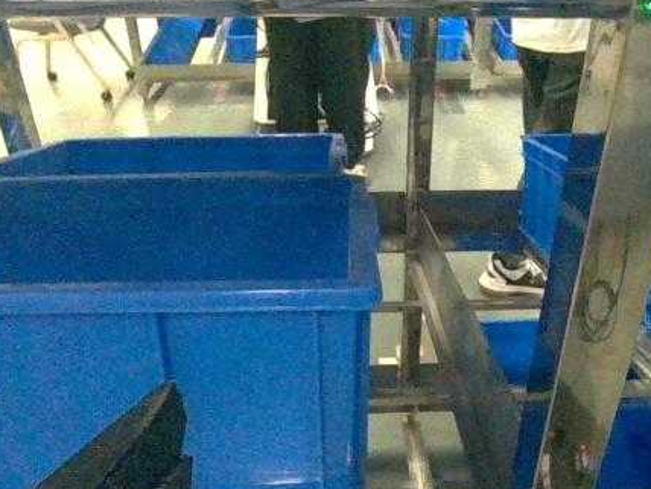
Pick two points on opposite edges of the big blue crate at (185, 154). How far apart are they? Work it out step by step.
Physical span ≈ 48.5 cm
Endpoints: (3, 158), (345, 152)
Apparent span = √((345 - 3)² + (158 - 152)²) = 342 px
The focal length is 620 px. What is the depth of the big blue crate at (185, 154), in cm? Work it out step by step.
Depth = focal length × physical span / apparent span = 620 × 48.5 / 342 = 87.9 cm
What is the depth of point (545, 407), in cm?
33.3
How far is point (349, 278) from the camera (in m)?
0.399
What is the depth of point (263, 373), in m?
0.404
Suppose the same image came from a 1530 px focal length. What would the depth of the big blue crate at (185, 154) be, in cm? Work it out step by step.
Depth = focal length × physical span / apparent span = 1530 × 48.5 / 342 = 217.0 cm
